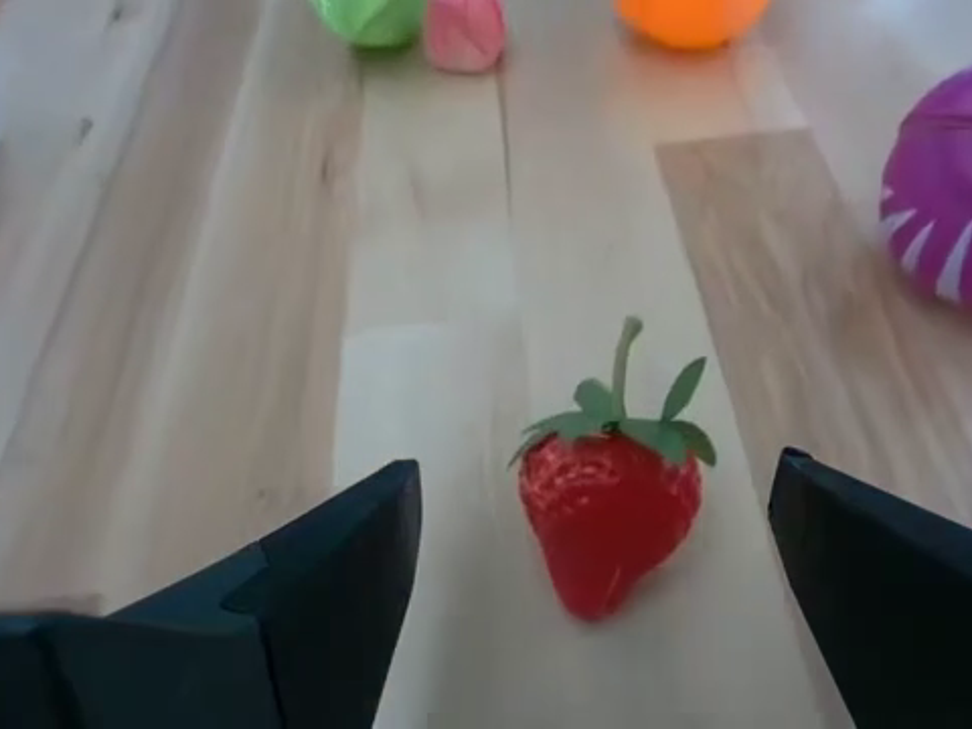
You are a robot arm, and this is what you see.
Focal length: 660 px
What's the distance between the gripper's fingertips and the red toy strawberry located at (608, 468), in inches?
0.2in

